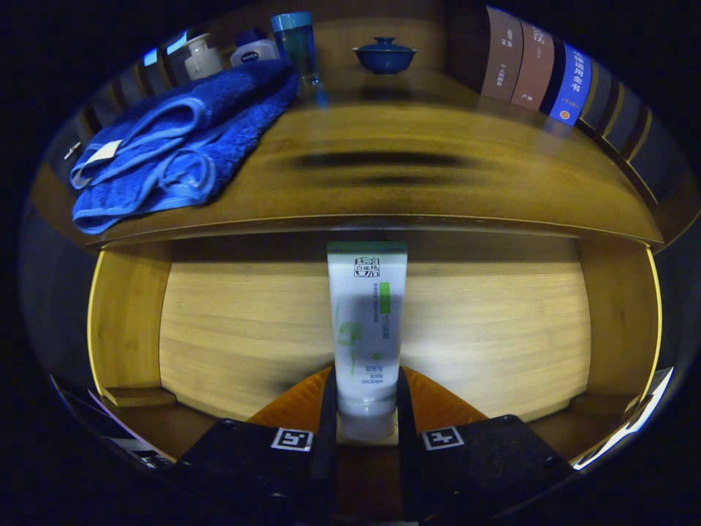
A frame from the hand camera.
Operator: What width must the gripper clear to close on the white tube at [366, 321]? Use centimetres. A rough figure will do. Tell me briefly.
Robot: The width of the white tube at [366, 321] is 3 centimetres.
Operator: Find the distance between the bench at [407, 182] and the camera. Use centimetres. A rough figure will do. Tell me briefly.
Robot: The bench at [407, 182] is at a depth of 9 centimetres.
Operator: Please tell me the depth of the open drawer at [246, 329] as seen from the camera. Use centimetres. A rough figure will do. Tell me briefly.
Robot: The range from the camera to the open drawer at [246, 329] is 20 centimetres.
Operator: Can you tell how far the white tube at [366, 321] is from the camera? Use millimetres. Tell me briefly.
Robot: The white tube at [366, 321] appears at a camera distance of 107 millimetres.
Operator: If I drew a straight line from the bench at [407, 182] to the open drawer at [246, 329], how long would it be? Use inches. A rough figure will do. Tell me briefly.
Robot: The distance separating the bench at [407, 182] and the open drawer at [246, 329] is roughly 8 inches.
